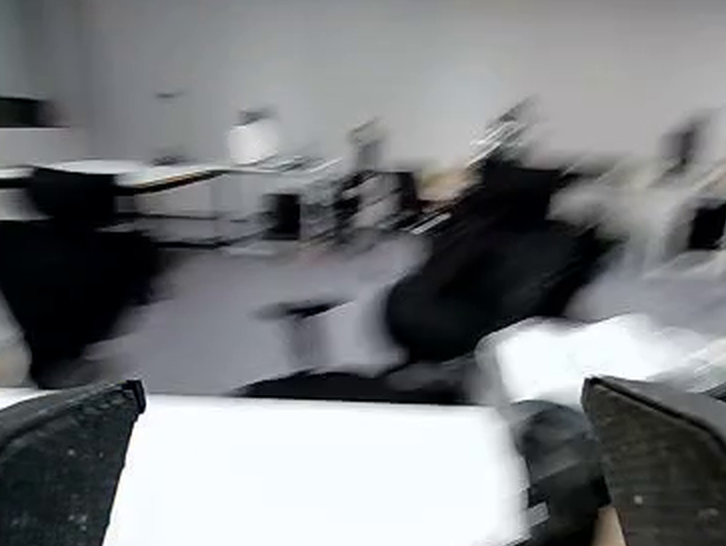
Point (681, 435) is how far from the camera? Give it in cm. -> about 7.0 cm
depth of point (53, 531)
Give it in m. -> about 0.068 m
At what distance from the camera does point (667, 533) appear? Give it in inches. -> about 2.8 in
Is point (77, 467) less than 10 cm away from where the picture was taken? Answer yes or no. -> yes
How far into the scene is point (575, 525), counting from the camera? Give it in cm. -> about 21.6 cm
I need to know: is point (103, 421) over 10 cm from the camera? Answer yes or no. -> no
